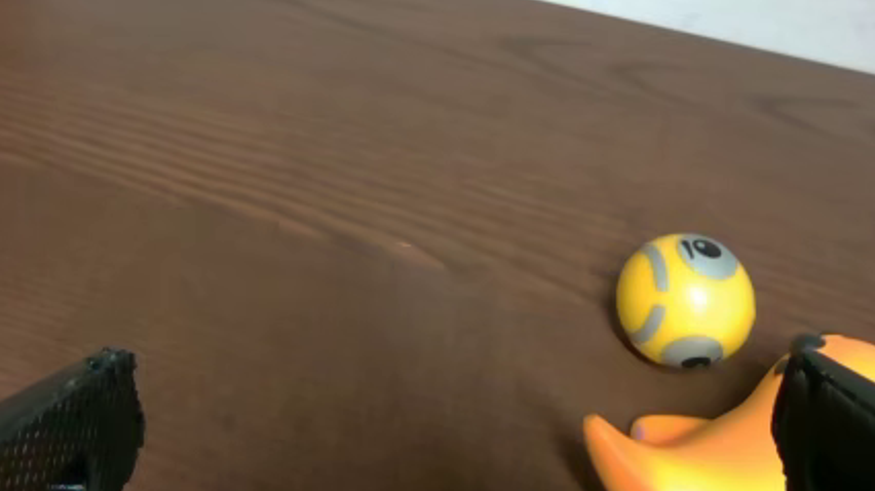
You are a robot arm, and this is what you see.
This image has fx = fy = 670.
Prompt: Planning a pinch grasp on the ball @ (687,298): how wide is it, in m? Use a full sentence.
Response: The estimated width of the ball @ (687,298) is 0.056 metres.

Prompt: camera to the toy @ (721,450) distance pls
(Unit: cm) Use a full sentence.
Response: The distance between the lens and the toy @ (721,450) is 21.0 centimetres.

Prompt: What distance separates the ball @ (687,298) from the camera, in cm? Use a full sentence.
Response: From where the picture was taken, the ball @ (687,298) is about 27.2 centimetres away.

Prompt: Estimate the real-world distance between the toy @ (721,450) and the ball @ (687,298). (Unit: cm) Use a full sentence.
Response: The real-world distance between the toy @ (721,450) and the ball @ (687,298) is approximately 7.2 centimetres.

